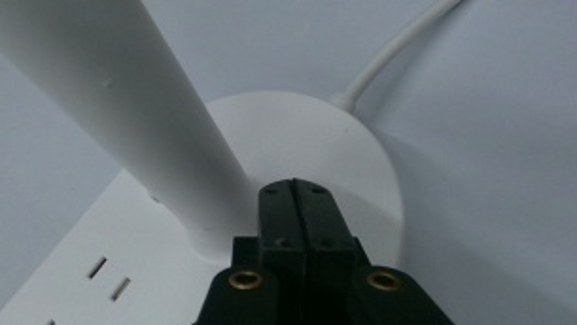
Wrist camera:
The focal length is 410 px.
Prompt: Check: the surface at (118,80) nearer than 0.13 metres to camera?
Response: Yes

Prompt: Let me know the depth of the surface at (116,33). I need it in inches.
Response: 2.4 inches

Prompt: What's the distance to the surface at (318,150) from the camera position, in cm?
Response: 13.1 centimetres

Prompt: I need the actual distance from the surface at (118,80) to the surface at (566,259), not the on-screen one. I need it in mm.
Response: 132 millimetres

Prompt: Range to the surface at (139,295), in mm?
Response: 117 millimetres

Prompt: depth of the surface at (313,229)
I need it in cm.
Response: 7.8 centimetres

